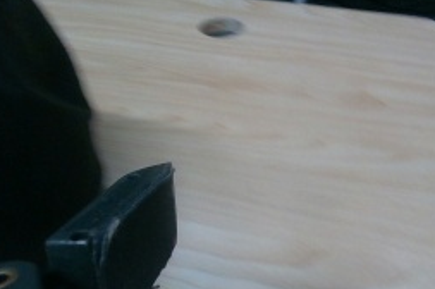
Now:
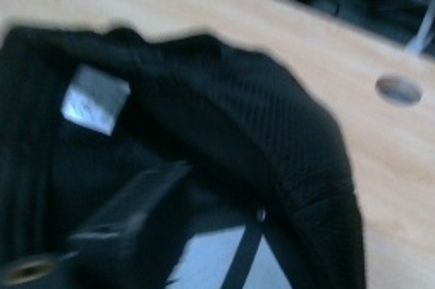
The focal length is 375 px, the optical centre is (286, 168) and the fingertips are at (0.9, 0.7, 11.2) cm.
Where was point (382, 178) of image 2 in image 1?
[204, 94]
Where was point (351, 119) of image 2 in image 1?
[175, 57]
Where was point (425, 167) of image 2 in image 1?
[247, 78]
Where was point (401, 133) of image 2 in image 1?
[223, 58]
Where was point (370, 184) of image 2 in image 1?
[193, 102]
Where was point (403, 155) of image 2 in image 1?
[225, 74]
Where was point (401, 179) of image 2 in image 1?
[223, 91]
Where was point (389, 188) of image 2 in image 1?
[211, 100]
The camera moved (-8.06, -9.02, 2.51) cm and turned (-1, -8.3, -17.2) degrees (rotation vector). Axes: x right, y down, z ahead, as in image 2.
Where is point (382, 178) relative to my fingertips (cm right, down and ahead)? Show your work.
Same point in image 1: (204, 94)
Lens distortion: small
Corrected for the turn = (204, 94) rotated by (1, 8.3, 17.2) degrees = (285, 76)
Shift in y = 76 - 178 = -102 px
Pixels from centre = 76 - 168 = -92 px
Depth = (focal length * move down - pixels from centre * move ahead) / shift = (375 * (-9.02) - (-92) * 2.51) / (-102) = (-3382.5 - (-230.92)) / (-102) = -3151.58 / (-102) = 30.9 cm
Right of the camera = (x - centre x) * depth / focal length = (382 - 286) * 30.9 / 375 = 7.9 cm
Down from the camera = (y - centre y) * depth / focal length = (178 - 168) * 30.9 / 375 = 0.8 cm
From the fingertips = (right, down, depth) - fingertips = (7.9, 0.8, 30.9) - (0.9, 0.7, 11.2) = (7.0, 0.1, 19.7) cm
If I closed now, would that point be between the fingertips? no
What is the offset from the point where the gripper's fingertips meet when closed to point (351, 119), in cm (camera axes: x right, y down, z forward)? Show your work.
Same point in image 1: (175, 57)
Lens distortion: small
Corrected for the turn = (175, 57) rotated by (1, 8.3, 17.2) degrees = (268, 33)
Shift in y = 33 - 119 = -86 px
Pixels from centre = 33 - 168 = -135 px
Depth = (focal length * move down - pixels from centre * move ahead) / shift = (375 * (-9.02) - (-135) * 2.51) / (-86) = (-3382.5 - (-338.85)) / (-86) = -3043.65 / (-86) = 35.4 cm
Right of the camera = (x - centre x) * depth / focal length = (351 - 286) * 35.4 / 375 = 6.1 cm
Down from the camera = (y - centre y) * depth / focal length = (119 - 168) * 35.4 / 375 = -4.6 cm
From the fingertips = (right, down, depth) - fingertips = (6.1, -4.6, 35.4) - (0.9, 0.7, 11.2) = (5.2, -5.3, 24.2) cm
If I closed now, would that point be between the fingertips? no
